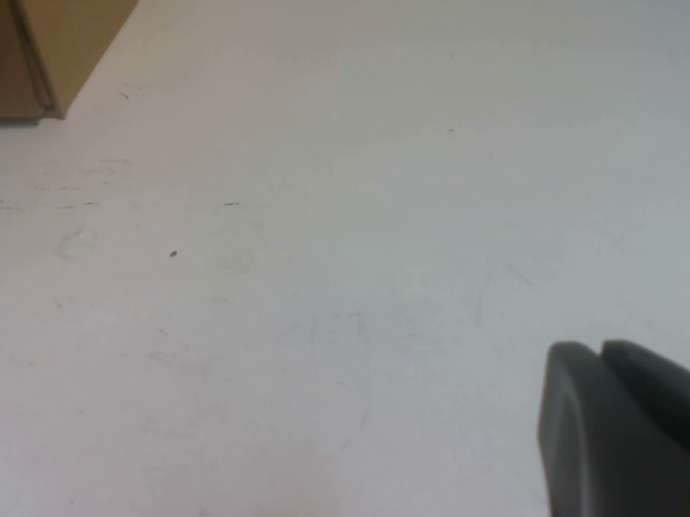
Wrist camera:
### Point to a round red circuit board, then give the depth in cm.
I can't spot any round red circuit board.

### Which one is less deep in the scene, point 579,221 or point 609,71?
Point 579,221

### Any box in view? True or false?
True

